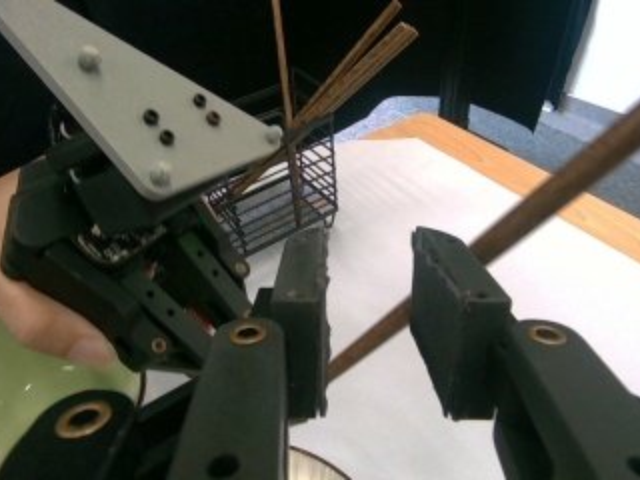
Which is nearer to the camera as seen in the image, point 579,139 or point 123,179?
point 123,179

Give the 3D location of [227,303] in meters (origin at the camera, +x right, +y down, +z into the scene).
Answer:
(-0.038, 0.026, 0.181)

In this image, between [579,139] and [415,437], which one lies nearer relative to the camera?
[415,437]

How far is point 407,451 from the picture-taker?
28.0 cm

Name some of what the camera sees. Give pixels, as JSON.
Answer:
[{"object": "wire basket", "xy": [297, 197]}]

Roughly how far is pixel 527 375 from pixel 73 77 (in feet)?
0.406

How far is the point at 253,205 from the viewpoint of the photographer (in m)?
0.473

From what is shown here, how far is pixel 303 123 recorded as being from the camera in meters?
0.359

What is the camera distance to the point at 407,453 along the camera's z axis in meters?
0.279

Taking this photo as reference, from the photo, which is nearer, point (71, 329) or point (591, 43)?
point (71, 329)

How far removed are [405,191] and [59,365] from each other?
1.166 feet

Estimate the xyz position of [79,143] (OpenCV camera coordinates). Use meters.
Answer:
(-0.076, -0.030, 0.138)

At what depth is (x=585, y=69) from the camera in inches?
64.10

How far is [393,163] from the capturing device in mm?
520

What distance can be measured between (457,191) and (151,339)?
388mm

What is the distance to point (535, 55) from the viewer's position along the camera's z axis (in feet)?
4.190

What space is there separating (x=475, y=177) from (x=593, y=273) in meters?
0.166

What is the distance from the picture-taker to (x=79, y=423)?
5.7 cm
